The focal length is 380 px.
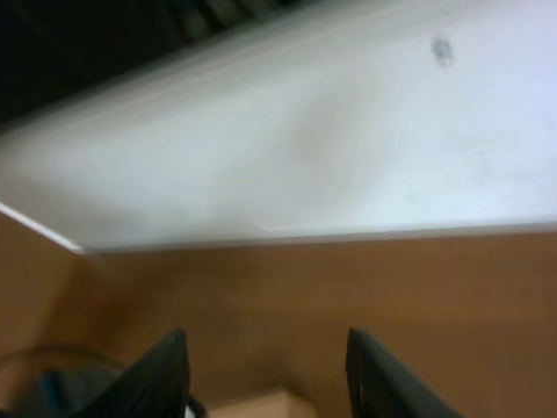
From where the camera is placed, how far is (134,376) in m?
0.066

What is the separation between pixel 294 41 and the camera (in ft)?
1.286

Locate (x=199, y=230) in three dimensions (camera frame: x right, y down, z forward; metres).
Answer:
(-0.173, 0.047, 0.819)

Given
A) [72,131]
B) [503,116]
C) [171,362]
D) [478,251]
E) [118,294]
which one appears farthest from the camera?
[118,294]

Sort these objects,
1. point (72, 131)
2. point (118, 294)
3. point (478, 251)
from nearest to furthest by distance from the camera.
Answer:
point (478, 251) < point (72, 131) < point (118, 294)

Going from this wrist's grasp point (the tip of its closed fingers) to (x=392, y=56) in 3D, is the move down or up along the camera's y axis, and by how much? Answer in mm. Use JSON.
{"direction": "up", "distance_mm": 186}

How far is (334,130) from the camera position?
0.475 meters

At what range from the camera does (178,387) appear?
0.083 meters

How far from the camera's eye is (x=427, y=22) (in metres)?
0.340

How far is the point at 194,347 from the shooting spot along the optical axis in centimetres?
71.2

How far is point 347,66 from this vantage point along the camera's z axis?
396mm

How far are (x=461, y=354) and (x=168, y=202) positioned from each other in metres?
0.558

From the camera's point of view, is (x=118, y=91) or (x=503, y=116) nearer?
(x=503, y=116)

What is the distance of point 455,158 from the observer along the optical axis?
471mm

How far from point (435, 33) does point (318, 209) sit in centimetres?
34.6

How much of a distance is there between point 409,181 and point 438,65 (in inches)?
7.45

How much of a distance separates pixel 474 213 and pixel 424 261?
105 mm

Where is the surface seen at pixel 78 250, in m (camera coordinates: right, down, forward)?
(-0.595, 0.123, 1.101)

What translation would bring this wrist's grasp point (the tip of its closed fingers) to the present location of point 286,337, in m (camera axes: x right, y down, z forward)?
(0.015, 0.182, 0.543)

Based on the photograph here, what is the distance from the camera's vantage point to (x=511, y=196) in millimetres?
508

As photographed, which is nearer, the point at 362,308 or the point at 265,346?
the point at 362,308

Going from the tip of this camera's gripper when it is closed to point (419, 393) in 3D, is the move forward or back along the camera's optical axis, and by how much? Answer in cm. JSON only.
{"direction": "back", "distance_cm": 3.2}

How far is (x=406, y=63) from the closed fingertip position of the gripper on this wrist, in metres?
0.359

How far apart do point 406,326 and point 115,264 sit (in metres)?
0.745

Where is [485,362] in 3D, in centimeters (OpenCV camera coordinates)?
(26.7, 19.8, 48.8)

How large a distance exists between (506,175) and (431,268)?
18.2cm

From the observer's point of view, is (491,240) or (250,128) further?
(491,240)
